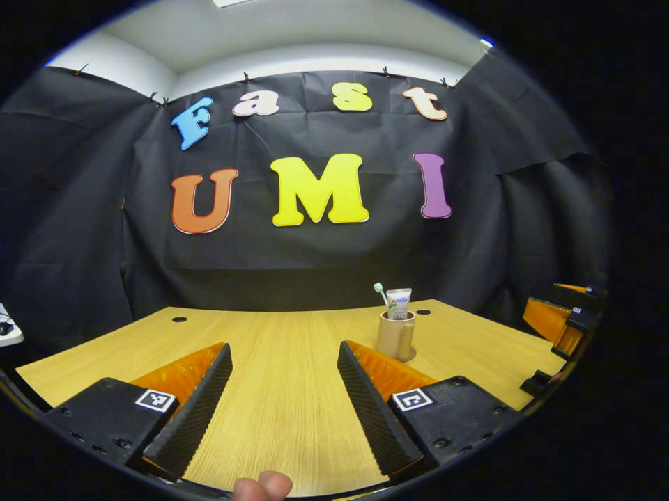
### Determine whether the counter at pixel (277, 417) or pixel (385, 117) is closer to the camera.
the counter at pixel (277, 417)

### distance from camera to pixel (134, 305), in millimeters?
about 518 millimeters

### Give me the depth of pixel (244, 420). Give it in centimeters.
about 18.9 centimeters

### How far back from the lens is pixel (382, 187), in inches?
about 24.7 inches

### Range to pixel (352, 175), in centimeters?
about 61.9 centimeters

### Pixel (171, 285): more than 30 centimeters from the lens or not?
yes

